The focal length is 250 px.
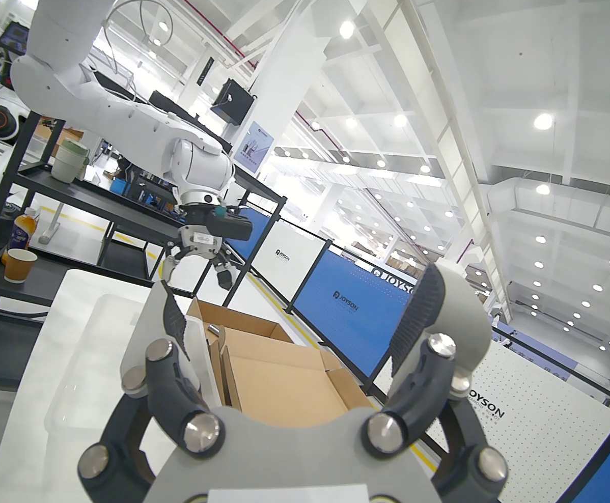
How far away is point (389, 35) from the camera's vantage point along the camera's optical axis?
250.6cm

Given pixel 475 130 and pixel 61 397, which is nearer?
pixel 61 397

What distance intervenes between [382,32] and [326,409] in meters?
3.418

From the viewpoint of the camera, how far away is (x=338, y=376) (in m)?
0.583

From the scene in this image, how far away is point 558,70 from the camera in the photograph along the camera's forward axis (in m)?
2.369

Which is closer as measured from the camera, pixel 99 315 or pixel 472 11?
pixel 99 315

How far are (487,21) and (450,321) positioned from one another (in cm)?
397.1

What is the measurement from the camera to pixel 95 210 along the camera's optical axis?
2.320 feet

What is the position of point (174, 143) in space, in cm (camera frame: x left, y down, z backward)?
(23.4, -19.0, -42.8)

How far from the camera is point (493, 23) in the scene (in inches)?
93.54

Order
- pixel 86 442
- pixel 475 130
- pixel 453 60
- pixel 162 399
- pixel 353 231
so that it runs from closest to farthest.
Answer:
pixel 162 399 → pixel 86 442 → pixel 453 60 → pixel 475 130 → pixel 353 231

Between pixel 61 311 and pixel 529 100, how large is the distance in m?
4.629

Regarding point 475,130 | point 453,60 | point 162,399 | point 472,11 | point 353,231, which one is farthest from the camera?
point 353,231

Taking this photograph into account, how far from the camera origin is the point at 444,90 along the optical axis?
10.138 ft

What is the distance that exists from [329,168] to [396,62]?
3534 millimetres

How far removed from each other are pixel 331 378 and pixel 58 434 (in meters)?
0.486

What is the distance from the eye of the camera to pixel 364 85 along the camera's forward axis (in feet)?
12.584

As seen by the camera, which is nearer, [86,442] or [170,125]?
[86,442]

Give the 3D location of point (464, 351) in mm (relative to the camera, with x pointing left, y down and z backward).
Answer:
(-51, 32, -76)

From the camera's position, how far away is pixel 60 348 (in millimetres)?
369

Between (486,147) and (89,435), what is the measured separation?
5.222 m

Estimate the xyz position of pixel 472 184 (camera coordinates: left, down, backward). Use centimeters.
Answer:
(-290.8, -114.3, -411.7)

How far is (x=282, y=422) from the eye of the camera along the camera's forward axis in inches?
14.66
